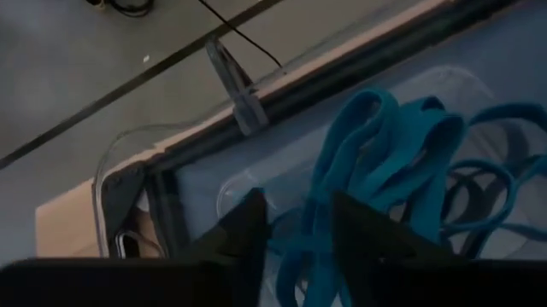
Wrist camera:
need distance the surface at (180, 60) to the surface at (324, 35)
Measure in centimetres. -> approx. 77.0 centimetres
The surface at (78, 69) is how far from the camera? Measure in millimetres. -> approx. 1764 millimetres
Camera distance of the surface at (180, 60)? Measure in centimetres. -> approx. 148.2 centimetres
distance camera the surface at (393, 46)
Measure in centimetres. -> approx. 21.6 centimetres
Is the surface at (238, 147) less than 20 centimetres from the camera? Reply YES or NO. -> NO
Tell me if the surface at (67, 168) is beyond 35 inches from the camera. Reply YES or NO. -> YES
